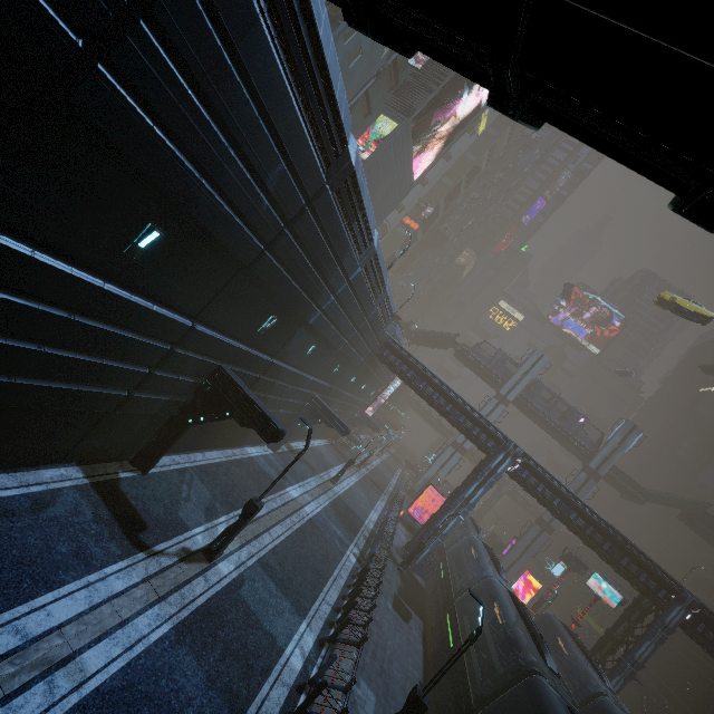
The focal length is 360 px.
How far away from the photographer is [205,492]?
15.3m

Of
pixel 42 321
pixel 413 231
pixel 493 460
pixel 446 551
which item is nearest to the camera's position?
pixel 42 321

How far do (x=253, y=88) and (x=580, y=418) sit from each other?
54058mm

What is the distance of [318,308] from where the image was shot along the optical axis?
16953 millimetres

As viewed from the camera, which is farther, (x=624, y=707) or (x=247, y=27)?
(x=624, y=707)

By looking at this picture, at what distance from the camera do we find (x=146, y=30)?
552 centimetres

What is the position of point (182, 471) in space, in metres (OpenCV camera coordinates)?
(-7.47, 4.89, 15.28)

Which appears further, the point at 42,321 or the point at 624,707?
the point at 624,707

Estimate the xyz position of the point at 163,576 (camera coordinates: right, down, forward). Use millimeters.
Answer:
(-5646, 6395, 10414)

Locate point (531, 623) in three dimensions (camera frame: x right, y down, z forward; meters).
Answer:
(7.64, 11.65, 15.62)

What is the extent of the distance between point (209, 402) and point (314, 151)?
9.10m

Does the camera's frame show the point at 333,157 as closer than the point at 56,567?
No

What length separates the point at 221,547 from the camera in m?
12.2

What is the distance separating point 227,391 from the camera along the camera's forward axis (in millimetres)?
13109

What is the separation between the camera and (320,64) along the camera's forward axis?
8.79 meters

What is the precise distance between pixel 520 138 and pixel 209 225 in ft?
304

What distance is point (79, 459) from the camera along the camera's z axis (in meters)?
11.5

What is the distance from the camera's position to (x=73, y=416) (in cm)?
1003

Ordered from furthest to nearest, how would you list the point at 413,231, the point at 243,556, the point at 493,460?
the point at 413,231 > the point at 493,460 > the point at 243,556

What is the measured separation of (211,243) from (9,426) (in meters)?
6.65

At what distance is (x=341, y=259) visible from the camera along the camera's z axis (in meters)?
15.0

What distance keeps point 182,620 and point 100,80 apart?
12264 millimetres

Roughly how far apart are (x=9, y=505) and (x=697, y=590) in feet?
279
